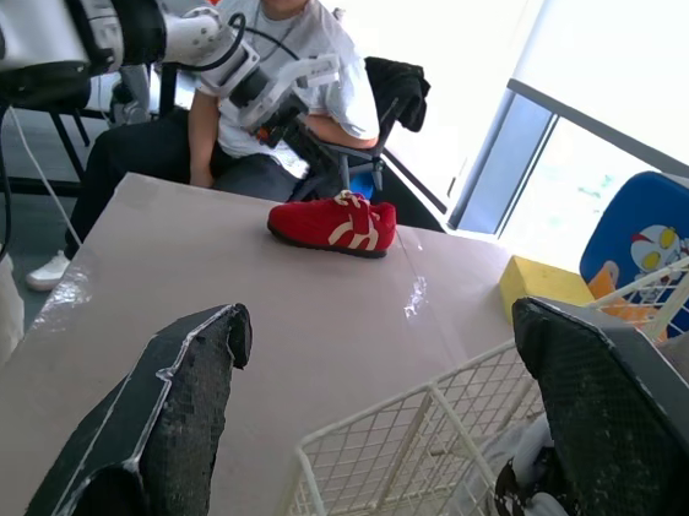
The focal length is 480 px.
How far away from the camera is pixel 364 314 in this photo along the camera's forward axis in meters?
0.52

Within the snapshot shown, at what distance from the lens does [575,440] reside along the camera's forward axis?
0.08 m

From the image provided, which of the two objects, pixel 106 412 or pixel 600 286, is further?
pixel 600 286

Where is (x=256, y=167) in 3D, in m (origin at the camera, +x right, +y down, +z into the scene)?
(-0.213, -0.216, 1.158)

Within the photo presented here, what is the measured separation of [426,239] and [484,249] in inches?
3.94

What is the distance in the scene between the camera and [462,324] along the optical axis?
0.56 metres

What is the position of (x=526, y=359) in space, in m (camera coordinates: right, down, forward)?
(0.038, 0.022, 0.101)

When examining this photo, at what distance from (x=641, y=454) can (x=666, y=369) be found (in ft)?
0.04

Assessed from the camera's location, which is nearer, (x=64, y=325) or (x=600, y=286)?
(x=64, y=325)

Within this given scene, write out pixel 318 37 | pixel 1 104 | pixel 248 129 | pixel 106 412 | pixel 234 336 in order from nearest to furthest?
pixel 106 412 < pixel 234 336 < pixel 1 104 < pixel 248 129 < pixel 318 37

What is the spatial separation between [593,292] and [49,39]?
615 millimetres

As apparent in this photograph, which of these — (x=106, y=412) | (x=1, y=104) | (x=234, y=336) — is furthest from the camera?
(x=1, y=104)

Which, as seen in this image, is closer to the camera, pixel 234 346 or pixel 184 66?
pixel 234 346

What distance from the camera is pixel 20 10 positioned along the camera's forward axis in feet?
1.05

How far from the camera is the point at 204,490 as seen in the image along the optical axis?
0.08 m

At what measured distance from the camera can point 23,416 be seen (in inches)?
12.33

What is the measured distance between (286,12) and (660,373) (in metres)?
1.14

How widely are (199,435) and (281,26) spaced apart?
1.15 meters

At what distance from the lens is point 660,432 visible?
0.200ft

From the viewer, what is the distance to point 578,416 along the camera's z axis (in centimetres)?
7.9

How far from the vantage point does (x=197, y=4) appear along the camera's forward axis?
41.9 centimetres

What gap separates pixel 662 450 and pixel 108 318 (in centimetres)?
42.9

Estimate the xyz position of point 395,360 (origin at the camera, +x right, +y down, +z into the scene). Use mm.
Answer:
(49, 102, 472)
